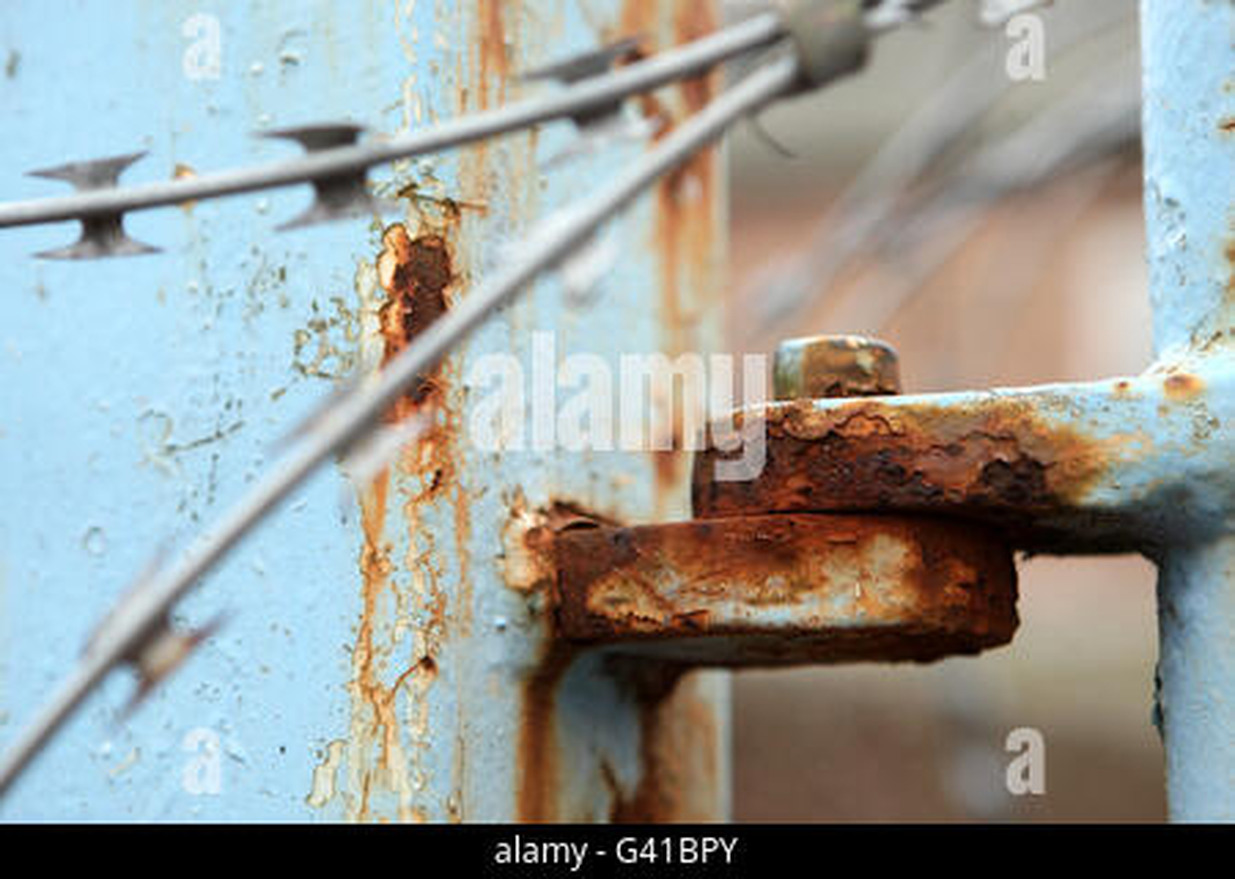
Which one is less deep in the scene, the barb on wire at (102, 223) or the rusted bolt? The barb on wire is nearer the lens.
